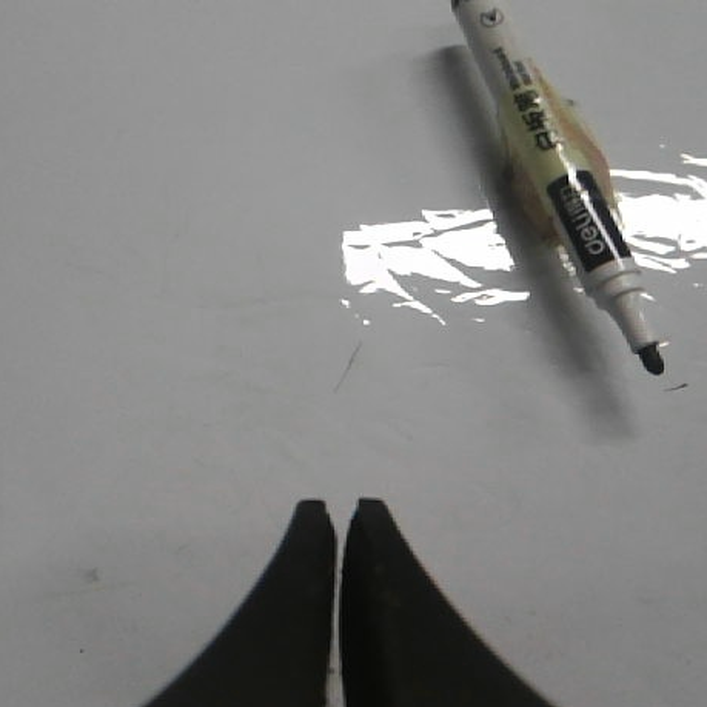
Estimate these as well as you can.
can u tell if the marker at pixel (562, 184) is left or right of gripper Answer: Right, judging by the image.
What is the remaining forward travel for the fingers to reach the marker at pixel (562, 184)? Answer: Still 113 mm.
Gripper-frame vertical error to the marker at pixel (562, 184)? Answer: You'd move 38 mm up.
